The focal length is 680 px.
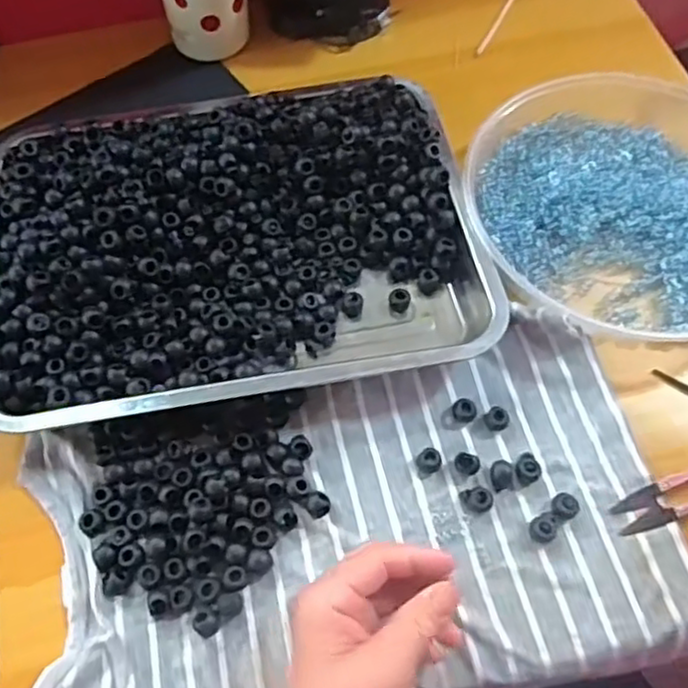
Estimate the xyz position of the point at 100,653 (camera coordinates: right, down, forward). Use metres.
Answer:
(-0.139, 0.175, 0.383)

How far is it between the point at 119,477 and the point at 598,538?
29.5 centimetres

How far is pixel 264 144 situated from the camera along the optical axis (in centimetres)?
49.9

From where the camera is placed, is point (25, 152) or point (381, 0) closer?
point (25, 152)

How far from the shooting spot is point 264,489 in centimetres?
42.2

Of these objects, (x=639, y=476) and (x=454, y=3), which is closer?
(x=639, y=476)

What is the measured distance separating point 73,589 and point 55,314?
0.175 metres

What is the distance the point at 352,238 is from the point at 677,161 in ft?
0.860

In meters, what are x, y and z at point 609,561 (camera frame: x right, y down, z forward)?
(0.156, 0.129, 0.419)

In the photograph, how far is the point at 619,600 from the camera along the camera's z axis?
1.341 ft

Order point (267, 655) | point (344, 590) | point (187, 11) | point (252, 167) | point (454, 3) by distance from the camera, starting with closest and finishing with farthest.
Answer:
point (344, 590), point (267, 655), point (252, 167), point (187, 11), point (454, 3)

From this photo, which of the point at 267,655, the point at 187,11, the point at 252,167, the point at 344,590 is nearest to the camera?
the point at 344,590

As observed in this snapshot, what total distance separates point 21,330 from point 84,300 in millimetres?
45

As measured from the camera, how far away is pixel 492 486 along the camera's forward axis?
43.5 centimetres

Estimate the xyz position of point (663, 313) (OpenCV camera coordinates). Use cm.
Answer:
(21.8, -2.2, 48.3)

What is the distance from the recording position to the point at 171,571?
0.401 metres

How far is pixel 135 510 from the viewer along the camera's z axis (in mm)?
415

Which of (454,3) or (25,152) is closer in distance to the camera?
(25,152)

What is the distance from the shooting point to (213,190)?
48.6 cm

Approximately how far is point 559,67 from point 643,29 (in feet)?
0.278

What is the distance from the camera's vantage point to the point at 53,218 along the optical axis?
18.11 inches

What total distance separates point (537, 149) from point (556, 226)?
7.6 centimetres

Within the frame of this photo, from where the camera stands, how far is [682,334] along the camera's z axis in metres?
0.472
